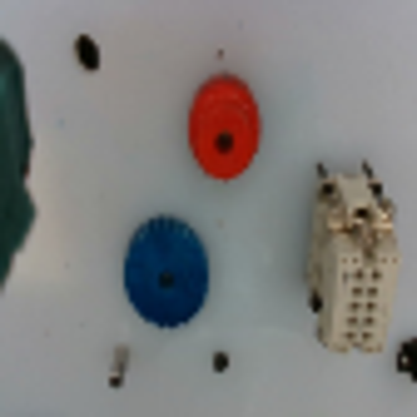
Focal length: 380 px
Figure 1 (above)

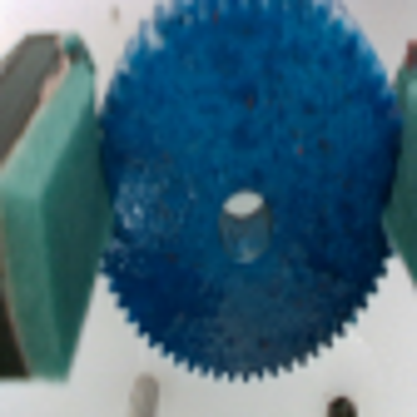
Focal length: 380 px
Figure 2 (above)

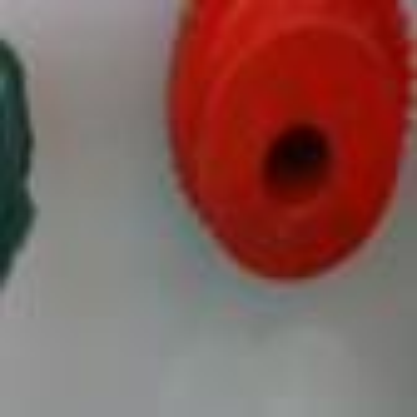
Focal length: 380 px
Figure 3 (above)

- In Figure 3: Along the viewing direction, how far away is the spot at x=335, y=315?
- Approximately 25.3 centimeters.
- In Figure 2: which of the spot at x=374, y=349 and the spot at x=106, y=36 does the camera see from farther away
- The spot at x=374, y=349 is more distant.
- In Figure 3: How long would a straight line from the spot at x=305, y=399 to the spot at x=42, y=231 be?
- ~22.4 centimeters
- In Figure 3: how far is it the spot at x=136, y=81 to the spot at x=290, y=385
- That's roughly 23.1 centimeters.
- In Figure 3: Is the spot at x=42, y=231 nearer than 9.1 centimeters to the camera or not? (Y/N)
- N
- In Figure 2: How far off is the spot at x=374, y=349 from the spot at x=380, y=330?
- Roughly 1.8 centimeters in a straight line.
